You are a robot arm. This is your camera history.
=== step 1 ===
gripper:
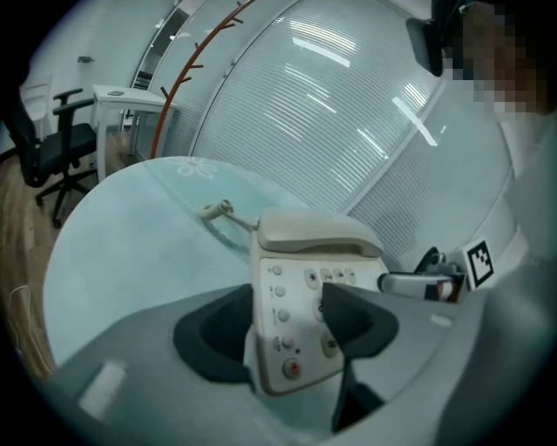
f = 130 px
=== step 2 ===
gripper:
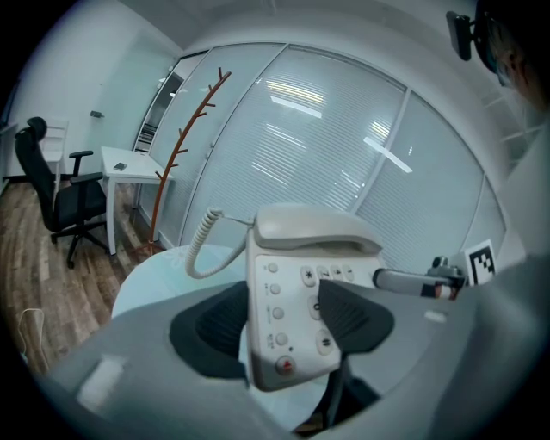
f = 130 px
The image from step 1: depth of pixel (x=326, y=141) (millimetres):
601
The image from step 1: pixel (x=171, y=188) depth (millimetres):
233
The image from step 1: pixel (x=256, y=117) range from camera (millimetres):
615
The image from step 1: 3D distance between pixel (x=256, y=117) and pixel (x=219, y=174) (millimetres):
492
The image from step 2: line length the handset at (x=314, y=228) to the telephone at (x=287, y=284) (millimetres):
53
